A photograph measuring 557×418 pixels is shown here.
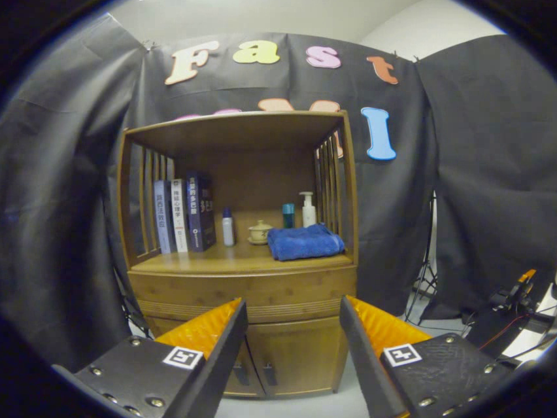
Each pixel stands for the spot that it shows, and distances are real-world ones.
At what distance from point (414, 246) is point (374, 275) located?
283 mm

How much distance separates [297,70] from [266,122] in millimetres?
640

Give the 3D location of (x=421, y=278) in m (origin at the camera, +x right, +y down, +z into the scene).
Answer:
(0.856, 0.475, 1.009)

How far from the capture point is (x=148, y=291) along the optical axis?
15.87 inches

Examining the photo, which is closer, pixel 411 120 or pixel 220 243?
pixel 220 243

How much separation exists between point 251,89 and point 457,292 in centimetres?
164.7

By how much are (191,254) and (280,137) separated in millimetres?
474

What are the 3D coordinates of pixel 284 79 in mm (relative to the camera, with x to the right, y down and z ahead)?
(13, -690, 820)

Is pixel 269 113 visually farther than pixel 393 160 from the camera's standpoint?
No

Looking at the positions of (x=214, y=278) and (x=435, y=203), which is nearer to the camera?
(x=214, y=278)

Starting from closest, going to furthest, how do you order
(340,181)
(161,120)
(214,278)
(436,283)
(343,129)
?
(214,278) < (343,129) < (340,181) < (161,120) < (436,283)

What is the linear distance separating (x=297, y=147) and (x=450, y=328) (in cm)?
143.6

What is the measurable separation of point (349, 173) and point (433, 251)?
0.98 meters

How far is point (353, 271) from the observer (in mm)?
426

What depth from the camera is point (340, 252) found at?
49.1 centimetres

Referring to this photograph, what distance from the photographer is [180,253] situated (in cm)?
58.4

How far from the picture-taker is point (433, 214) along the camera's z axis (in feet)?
3.10

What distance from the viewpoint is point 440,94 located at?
31.92 inches

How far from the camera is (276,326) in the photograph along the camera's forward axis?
1.349ft

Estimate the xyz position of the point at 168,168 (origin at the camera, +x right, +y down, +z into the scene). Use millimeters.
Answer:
(-422, -181, 729)

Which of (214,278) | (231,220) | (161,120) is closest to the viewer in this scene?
(214,278)

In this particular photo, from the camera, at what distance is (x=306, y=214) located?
2.296 ft

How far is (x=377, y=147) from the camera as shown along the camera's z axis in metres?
0.86
